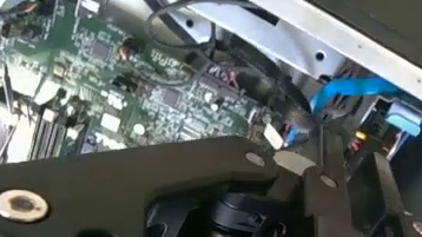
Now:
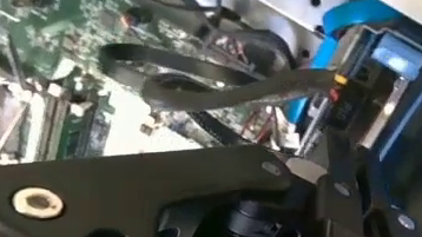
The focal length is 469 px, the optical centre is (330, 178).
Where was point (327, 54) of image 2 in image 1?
[327, 96]
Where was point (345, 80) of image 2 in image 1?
[364, 136]
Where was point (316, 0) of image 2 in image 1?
[320, 55]
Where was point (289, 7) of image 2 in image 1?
[296, 60]
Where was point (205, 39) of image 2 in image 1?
[199, 68]
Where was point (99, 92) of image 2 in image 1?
[88, 113]
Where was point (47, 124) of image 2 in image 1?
[36, 146]
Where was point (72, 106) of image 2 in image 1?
[67, 130]
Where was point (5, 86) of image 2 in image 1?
out of view
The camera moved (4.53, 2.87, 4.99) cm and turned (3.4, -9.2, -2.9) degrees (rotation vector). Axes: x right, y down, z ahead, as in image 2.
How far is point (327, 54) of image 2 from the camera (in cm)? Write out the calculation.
In image 1: (327, 96)
Lens distortion: small
Without the rotation = (327, 96) rotated by (-3.4, 9.2, 2.9) degrees = (406, 125)
Disparity in x = 406 - 327 = 79 px
Pixels from centre = 406 - 330 = 76 px
Depth = (focal length * move right - pixels from centre * move ahead) / disparity = (469 * 4.53 - 76 * 4.99) / 79 = (2124.57 - 379.24) / 79 = 1745.33 / 79 = 22.1 cm
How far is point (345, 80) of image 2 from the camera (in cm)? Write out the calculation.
In image 1: (364, 136)
Lens distortion: small
Without the rotation = (364, 136) rotated by (-3.4, 9.2, 2.9) degrees = (442, 167)
Disparity in x = 442 - 345 = 97 px
Pixels from centre = 442 - 330 = 112 px
Depth = (focal length * move right - pixels from centre * move ahead) / disparity = (469 * 4.53 - 112 * 4.99) / 97 = (2124.57 - 558.88) / 97 = 1565.69 / 97 = 16.1 cm
